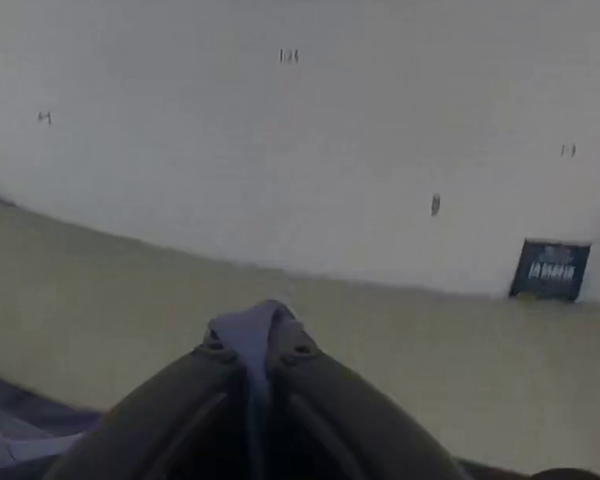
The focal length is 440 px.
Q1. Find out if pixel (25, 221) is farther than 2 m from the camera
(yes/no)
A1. no

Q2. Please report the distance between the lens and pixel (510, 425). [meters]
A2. 0.608

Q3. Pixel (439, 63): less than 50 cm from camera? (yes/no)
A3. no

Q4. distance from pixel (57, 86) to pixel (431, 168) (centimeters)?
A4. 90.3

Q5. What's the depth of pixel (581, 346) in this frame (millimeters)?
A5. 762

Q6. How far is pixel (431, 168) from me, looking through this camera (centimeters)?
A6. 87.8

